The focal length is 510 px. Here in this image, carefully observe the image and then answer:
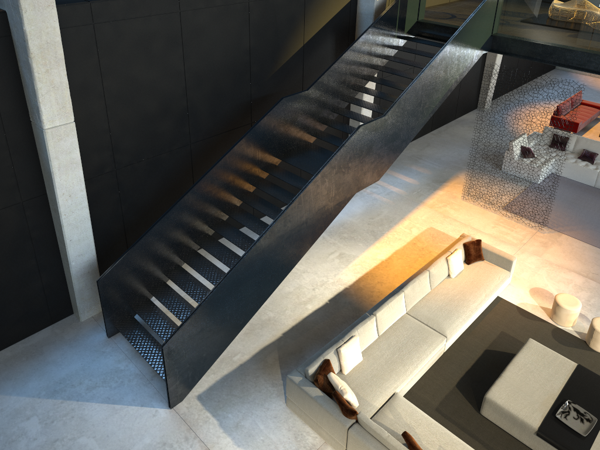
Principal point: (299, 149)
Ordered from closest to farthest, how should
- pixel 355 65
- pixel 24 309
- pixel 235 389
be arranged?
pixel 235 389
pixel 24 309
pixel 355 65

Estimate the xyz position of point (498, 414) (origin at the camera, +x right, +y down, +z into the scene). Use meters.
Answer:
(2.56, 3.41, 6.63)

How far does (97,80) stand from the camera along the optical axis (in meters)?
7.41

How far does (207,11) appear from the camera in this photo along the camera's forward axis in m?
8.37

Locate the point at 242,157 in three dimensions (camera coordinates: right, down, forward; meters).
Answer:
(-0.98, 0.14, 8.79)

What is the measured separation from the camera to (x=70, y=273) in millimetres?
7791

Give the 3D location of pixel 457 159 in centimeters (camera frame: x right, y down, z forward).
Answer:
(423, 25, 1383)

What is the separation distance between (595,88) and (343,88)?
13.9m

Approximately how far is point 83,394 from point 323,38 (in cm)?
752

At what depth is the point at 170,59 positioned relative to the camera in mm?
8162

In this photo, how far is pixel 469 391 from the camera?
283 inches

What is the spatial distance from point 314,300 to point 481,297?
276 cm

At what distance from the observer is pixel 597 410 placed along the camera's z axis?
21.3 feet

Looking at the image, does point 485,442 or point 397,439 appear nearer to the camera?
point 397,439

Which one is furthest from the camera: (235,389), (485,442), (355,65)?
(355,65)

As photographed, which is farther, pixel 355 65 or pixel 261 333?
pixel 355 65

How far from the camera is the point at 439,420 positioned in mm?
6771

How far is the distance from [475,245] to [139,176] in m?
5.96

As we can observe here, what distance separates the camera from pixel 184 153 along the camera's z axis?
8980 millimetres

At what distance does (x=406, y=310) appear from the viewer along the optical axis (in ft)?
26.4

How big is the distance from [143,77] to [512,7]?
16.3 metres

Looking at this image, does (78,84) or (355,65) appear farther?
(355,65)

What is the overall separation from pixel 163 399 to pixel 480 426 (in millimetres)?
4224
